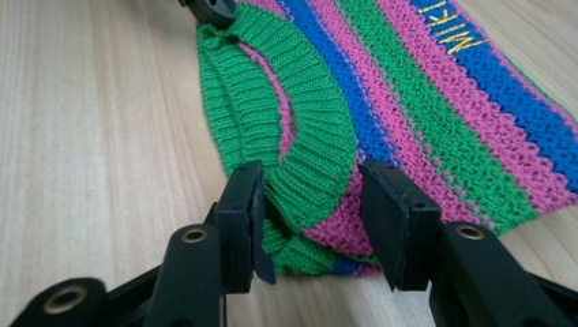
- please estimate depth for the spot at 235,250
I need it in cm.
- 6.8 cm
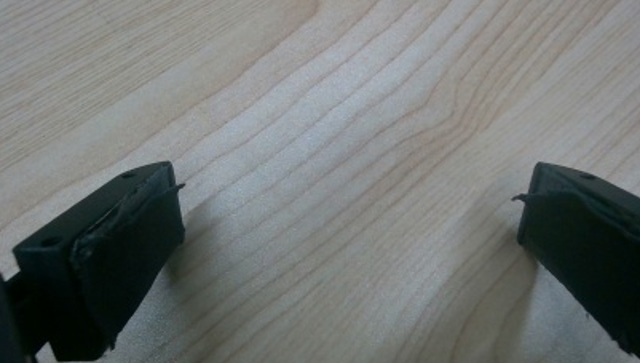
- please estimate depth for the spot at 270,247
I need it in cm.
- 9.7 cm
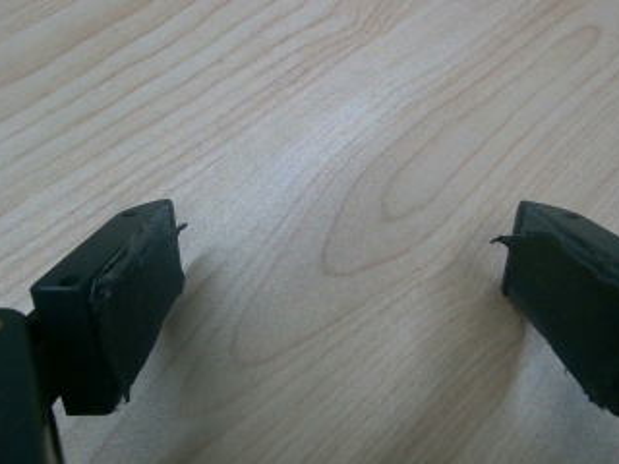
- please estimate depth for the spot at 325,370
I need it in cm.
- 10.1 cm
